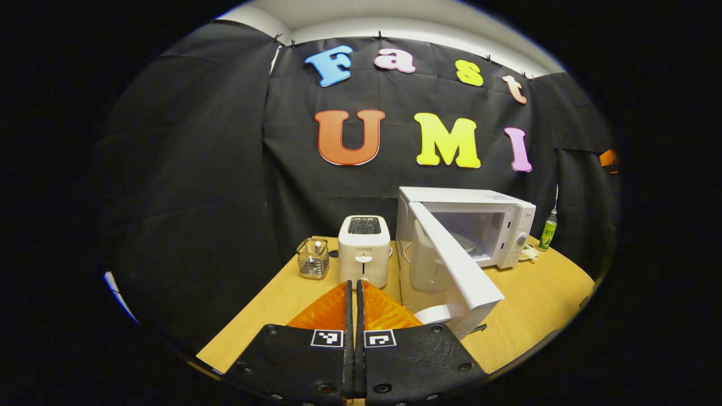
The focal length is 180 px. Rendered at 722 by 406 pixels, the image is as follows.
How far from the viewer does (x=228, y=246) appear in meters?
0.552

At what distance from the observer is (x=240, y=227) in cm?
60.3

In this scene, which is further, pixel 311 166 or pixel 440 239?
pixel 311 166

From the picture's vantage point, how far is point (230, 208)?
1.842ft

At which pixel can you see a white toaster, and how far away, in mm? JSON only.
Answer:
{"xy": [364, 248], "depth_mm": 372}

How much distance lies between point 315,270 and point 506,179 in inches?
39.42

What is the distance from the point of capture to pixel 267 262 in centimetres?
72.7

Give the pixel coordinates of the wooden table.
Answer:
(530, 299)

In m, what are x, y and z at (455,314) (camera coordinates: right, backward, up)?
(0.076, -0.102, -0.098)

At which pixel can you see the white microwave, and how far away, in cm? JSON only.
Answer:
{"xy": [507, 217], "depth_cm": 38.3}

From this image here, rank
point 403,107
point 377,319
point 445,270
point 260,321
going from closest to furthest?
1. point 377,319
2. point 445,270
3. point 260,321
4. point 403,107

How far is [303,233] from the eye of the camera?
800 mm

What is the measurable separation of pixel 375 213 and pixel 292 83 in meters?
0.847

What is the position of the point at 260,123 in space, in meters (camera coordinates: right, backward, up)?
(-0.432, -0.634, 0.413)

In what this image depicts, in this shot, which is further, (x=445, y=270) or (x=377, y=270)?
(x=377, y=270)

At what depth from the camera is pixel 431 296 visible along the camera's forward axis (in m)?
0.166

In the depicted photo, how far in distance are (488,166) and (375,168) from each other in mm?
588

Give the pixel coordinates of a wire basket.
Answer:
(313, 257)

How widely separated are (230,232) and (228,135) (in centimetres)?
42.6

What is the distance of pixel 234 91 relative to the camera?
45.7 centimetres

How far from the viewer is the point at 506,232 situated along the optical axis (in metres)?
0.395

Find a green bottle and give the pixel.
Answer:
(547, 230)
